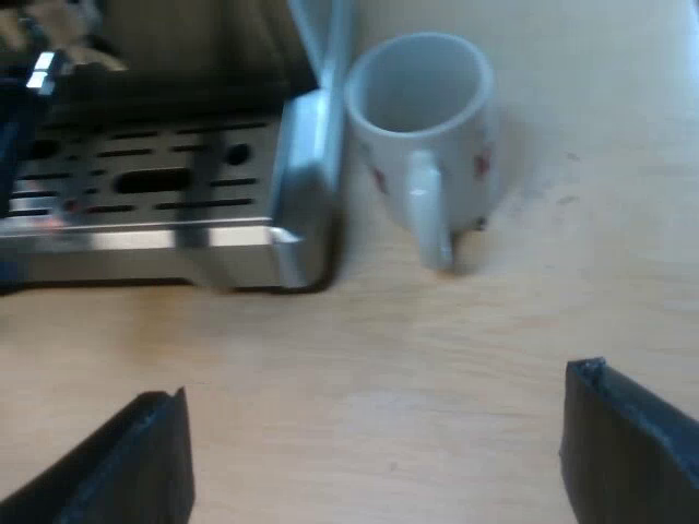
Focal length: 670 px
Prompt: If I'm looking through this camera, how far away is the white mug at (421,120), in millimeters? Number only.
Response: 439

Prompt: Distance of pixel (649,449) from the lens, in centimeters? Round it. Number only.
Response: 8

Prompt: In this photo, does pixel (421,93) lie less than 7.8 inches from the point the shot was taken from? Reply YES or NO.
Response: NO.

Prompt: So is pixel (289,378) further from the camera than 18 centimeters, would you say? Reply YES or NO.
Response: YES.

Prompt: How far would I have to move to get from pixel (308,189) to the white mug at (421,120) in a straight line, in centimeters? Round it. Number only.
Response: 9

